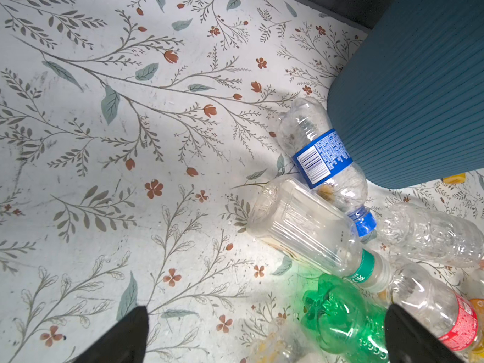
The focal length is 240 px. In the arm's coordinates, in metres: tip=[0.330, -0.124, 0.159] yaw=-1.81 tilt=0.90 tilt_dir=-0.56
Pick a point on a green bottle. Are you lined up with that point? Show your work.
Green bottle: at (344, 322)
Spot straight below the gripper: (206, 299)
Error right in the image ≈ 0.110 m
Error up in the image ≈ -0.017 m
Image right, in the arm's axes = (cos(yaw), sin(yaw)) = (cos(-1.81), sin(-1.81)) = (-0.237, -0.972)
Image up, in the arm's axes = (-sin(yaw), cos(yaw)) = (0.972, -0.237)
Move = error right · image right + error up · image up = 0.110 · (-0.237, -0.972) + (-0.017) · (0.972, -0.237) = (-0.043, -0.103) m
Target = tip + move = (0.330, -0.124) + (-0.043, -0.103) = (0.287, -0.227) m
Distance to move = √((-0.043)² + (-0.103)²) = 0.112 m
Lined up (within 0.02 m)? 0.112 ≥ 0.02, so no
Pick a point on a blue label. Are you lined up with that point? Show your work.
Blue label: at (323, 158)
Spot straight below the gripper: (206, 299)
Error right in the image ≈ 0.102 m
Error up in the image ≈ 0.126 m
Image right, in the arm's axes = (cos(yaw), sin(yaw)) = (cos(-1.81), sin(-1.81)) = (-0.237, -0.972)
Image up, in the arm's axes = (-sin(yaw), cos(yaw)) = (0.972, -0.237)
Move = error right · image right + error up · image up = 0.102 · (-0.237, -0.972) + 0.126 · (0.972, -0.237) = (0.098, -0.129) m
Target = tip + move = (0.330, -0.124) + (0.098, -0.129) = (0.428, -0.253) m
Distance to move = √(0.098² + (-0.129)²) = 0.162 m
Lined up (within 0.02 m)? 0.162 ≥ 0.02, so no
